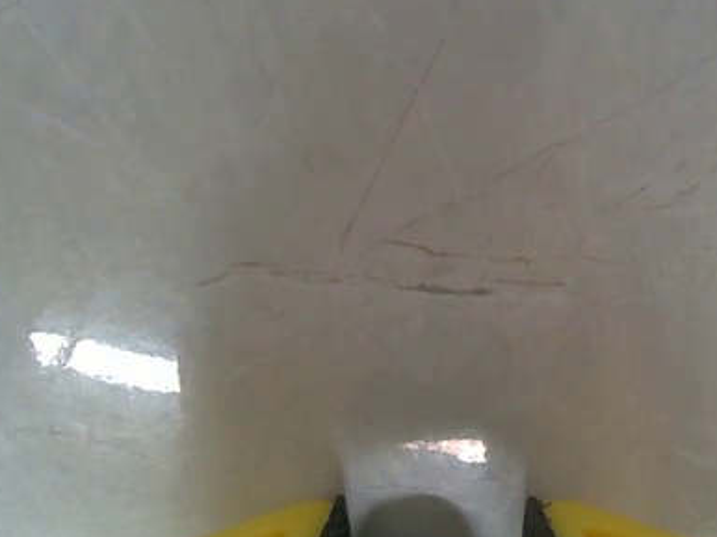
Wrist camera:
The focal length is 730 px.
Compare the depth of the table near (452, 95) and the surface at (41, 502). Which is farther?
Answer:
Measured from the camera, the farther of the table near (452, 95) and the surface at (41, 502) is the surface at (41, 502).
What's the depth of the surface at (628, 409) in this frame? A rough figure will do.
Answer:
By my estimate, the surface at (628, 409) is 8 cm from the camera.
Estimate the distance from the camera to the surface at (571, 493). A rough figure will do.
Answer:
From the viewpoint of this photo, the surface at (571, 493) is 9 cm away.
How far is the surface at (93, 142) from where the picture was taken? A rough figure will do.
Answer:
The surface at (93, 142) sits 8 cm from the camera.
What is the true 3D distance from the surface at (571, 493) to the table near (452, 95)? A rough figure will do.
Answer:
As the crow flies, the surface at (571, 493) to the table near (452, 95) is 5 cm.
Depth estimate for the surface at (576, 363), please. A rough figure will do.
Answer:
The estimated depth of the surface at (576, 363) from the camera is 8 cm.
